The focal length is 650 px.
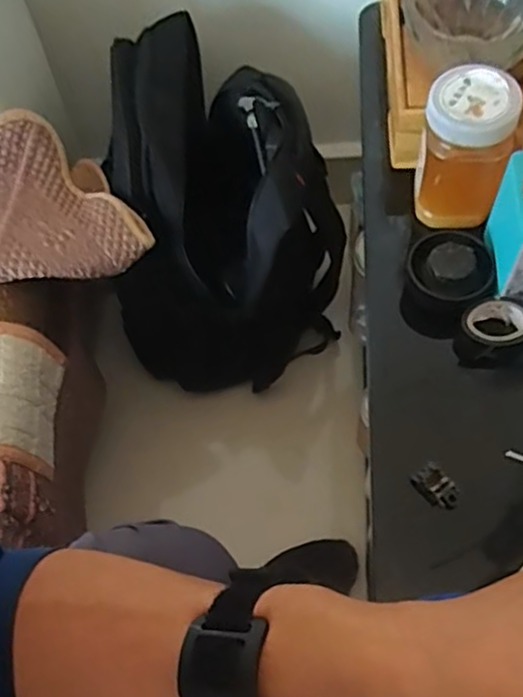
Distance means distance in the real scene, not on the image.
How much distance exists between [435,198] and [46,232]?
0.391 metres

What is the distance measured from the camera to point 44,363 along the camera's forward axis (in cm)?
71.2

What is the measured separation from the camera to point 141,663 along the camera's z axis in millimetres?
252

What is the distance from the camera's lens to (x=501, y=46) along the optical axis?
1.855 ft

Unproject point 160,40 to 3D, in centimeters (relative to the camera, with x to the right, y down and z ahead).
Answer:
(-11.4, -34.0, 83.9)

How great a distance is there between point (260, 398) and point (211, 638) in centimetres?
78.4

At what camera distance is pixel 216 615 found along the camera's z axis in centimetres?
24.7

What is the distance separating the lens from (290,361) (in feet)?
3.358

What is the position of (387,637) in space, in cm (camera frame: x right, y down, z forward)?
(4.3, 10.0, 20.9)

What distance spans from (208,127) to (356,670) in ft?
2.640

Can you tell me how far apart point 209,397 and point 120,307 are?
7.24 inches

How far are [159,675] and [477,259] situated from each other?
41.9cm

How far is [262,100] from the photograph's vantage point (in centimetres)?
72.0

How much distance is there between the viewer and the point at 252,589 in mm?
251

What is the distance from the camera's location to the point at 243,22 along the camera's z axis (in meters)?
0.916

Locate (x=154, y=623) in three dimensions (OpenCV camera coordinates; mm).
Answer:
(-45, 115, 255)

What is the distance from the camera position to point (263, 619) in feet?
0.782

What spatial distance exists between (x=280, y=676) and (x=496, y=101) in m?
0.464
